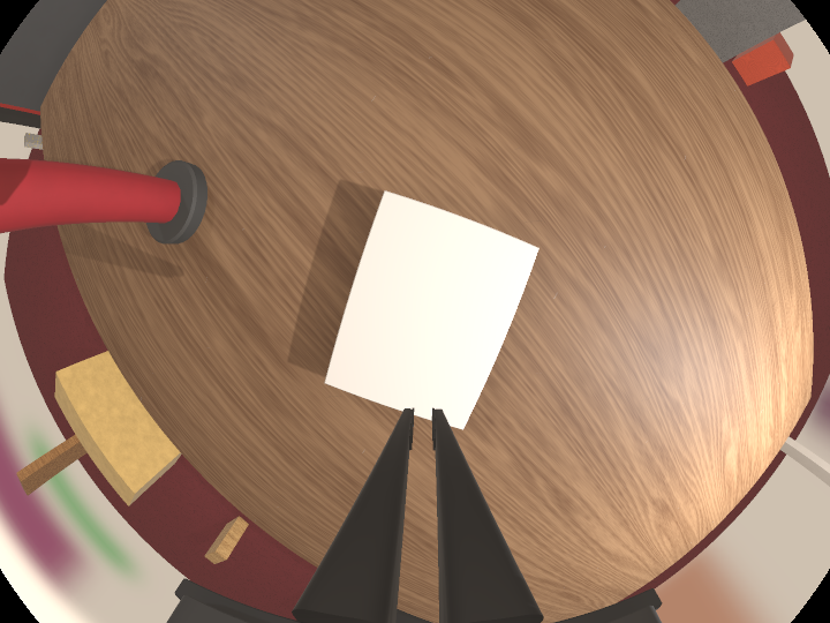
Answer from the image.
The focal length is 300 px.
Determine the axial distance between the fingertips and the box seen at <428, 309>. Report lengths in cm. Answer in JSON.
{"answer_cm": 9.6}
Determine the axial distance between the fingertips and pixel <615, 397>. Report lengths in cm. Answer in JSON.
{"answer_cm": 11.8}
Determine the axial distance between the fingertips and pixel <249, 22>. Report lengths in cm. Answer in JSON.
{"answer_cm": 12.2}
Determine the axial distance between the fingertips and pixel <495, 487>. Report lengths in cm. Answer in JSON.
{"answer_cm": 12.0}
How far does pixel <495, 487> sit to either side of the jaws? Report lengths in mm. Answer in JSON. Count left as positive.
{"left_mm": -80}
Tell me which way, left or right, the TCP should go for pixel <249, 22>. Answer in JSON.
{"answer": "left"}
